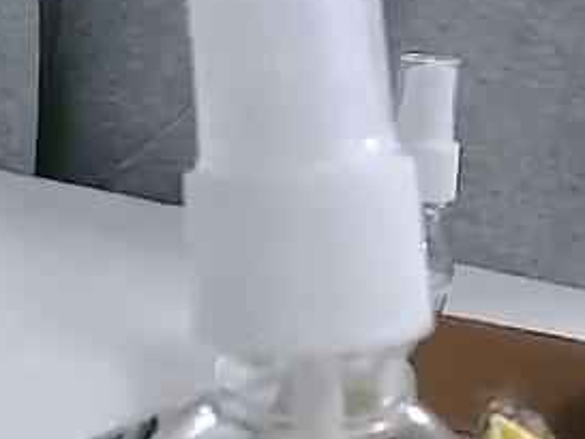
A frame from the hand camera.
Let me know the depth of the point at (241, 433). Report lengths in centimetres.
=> Close to 10.0 cm.
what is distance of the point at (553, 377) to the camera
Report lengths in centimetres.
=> 43.0 cm, roughly.
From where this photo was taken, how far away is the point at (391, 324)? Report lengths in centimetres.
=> 9.4 cm from the camera.
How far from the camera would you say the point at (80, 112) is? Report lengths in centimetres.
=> Around 58.4 cm.
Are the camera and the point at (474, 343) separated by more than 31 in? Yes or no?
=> no
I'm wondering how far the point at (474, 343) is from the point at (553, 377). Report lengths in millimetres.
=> Around 40 mm.
